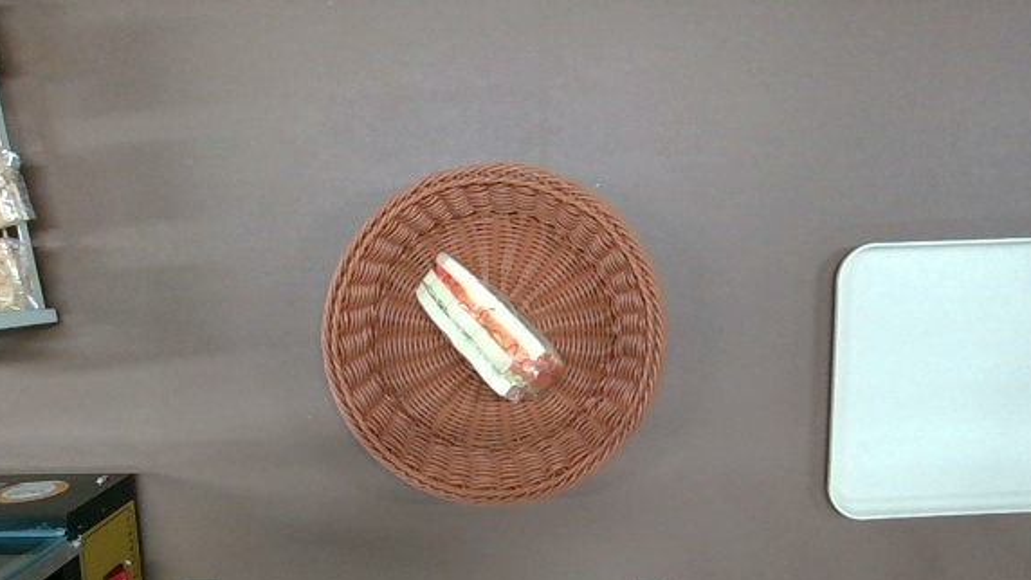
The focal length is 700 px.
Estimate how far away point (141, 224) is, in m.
0.601
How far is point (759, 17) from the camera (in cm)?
58.2
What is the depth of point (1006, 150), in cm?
60.3
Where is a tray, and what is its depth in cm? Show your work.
Position in the image: (943, 397)
Edge pixels: (942, 242), (942, 514)
Apparent size = 514 - 242 = 272 px
True size ≈ 25.2 cm
Depth = focal length * true size / apparent size = 700 * 25.2 / 272 = 64.9 cm
